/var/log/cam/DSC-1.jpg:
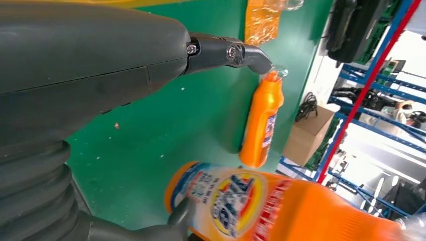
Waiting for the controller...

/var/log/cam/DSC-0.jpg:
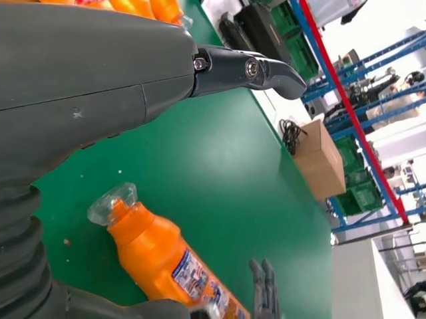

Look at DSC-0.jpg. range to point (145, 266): 0.309 meters
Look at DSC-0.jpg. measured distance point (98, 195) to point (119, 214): 0.055 meters
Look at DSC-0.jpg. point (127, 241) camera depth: 0.310 meters
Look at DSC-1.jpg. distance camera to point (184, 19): 0.279 meters
